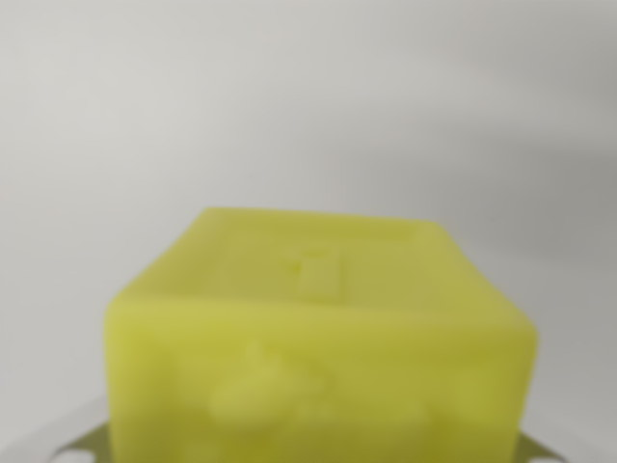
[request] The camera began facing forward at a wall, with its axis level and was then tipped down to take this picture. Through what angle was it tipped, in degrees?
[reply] 74
